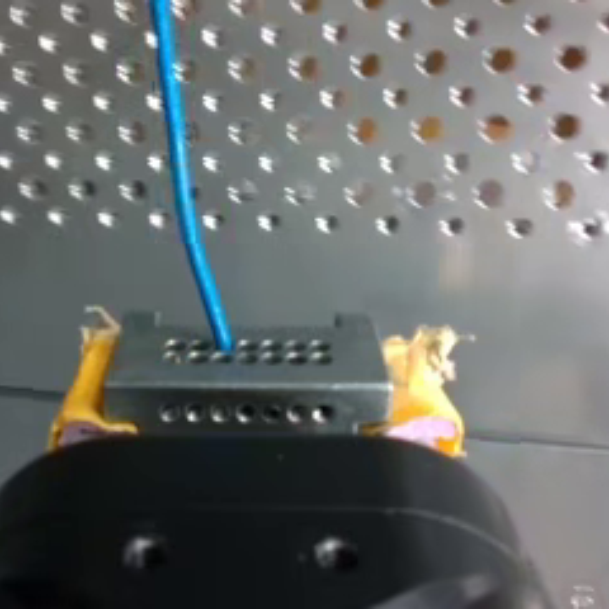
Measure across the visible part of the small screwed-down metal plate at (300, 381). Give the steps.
Physical size ≈ 4.1 cm
Opposite edges: (110, 373), (386, 373)
Size in pixels = 386 - 110 = 276 px
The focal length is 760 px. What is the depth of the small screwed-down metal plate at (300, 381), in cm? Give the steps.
Depth = focal length × physical size / size in pixels = 760 × 4.1 / 276 = 11.3 cm
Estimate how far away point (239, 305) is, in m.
0.292
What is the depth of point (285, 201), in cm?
28.1
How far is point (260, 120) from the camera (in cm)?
27.9
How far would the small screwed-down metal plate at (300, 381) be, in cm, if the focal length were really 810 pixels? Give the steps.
Depth = focal length × physical size / size in pixels = 810 × 4.1 / 276 = 12.0 cm
